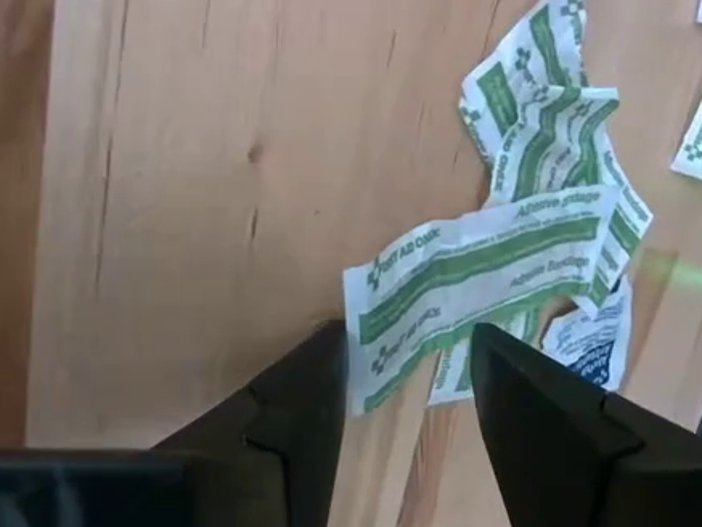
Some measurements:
The along-axis distance from the fingertips to the narrow white-and-green strip packet at pixel <476, 267> works out to two centimetres.
To bring the tool in line with the narrow white-and-green strip packet at pixel <476, 267>, nudge it right.
